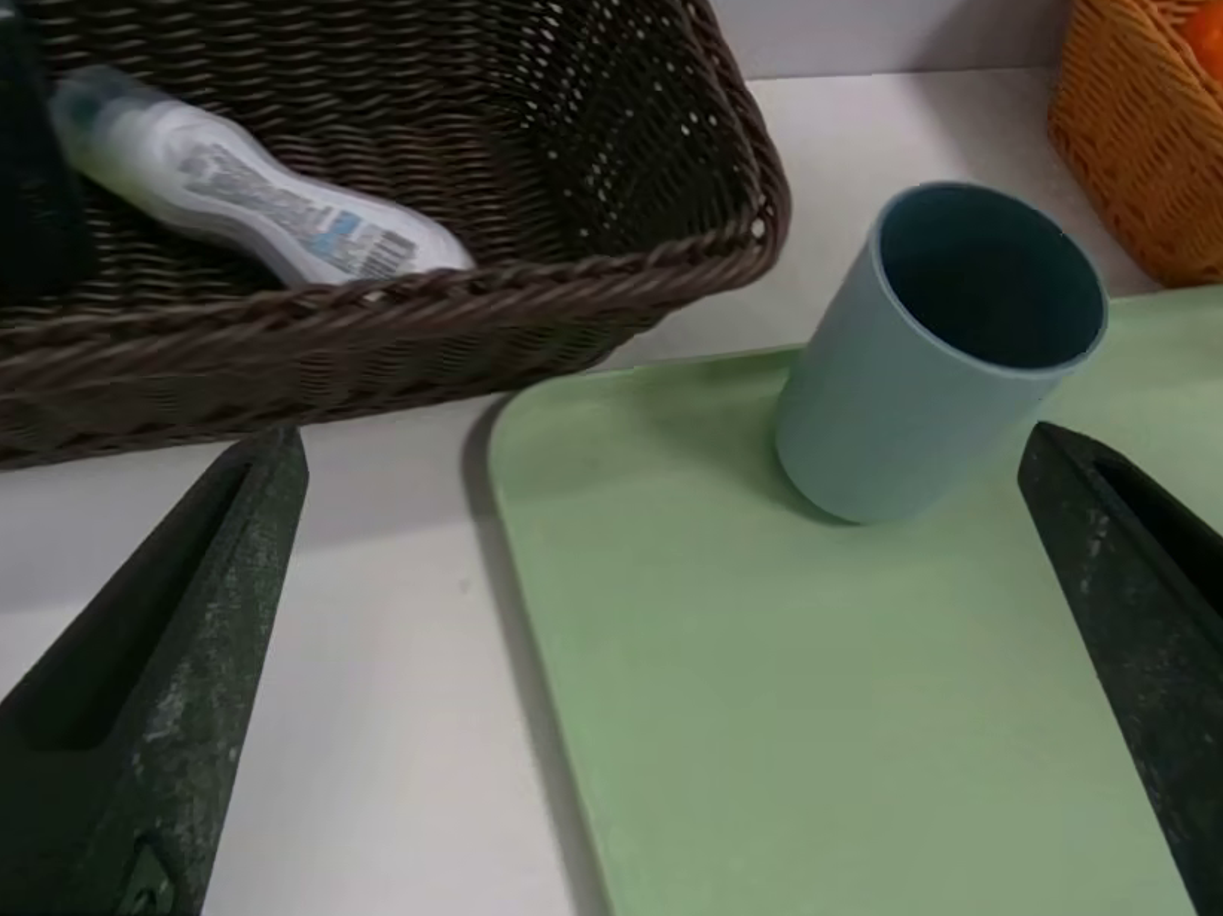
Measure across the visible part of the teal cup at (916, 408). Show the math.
Real size ≈ 11.6 cm
Opposite edges: (854, 521), (1029, 206)
Apparent size = √((1029 - 854)² + (521 - 206)²) = 360 px
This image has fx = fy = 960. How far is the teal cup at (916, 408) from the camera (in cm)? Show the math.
Distance from the camera = focal length × real size / apparent size = 960 × 11.6 / 360 = 30.9 cm
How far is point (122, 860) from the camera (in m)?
0.072
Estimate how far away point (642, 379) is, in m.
0.364
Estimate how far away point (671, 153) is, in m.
0.322
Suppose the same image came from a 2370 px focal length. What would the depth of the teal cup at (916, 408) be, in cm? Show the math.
Distance from the camera = focal length × real size / apparent size = 2370 × 11.6 / 360 = 76.4 cm
